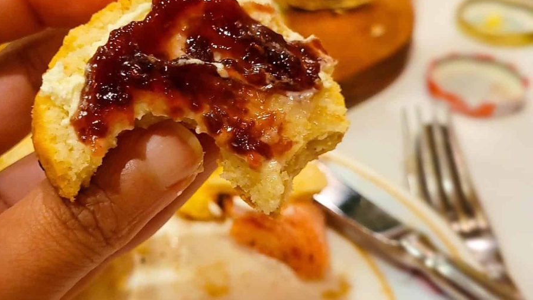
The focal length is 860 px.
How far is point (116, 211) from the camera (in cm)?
23.5
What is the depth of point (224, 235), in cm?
33.4
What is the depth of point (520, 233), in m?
0.35
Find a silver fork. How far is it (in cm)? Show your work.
Position in the image: (449, 184)
Opposite edges: (405, 108), (511, 285)
Size in pixels = √((511 - 405)² + (285 - 108)²) = 206 px
Physical size ≈ 8.5 cm
Distance from the camera = focal length · physical size / size in pixels = 860 · 8.5 / 206 = 35.5 cm
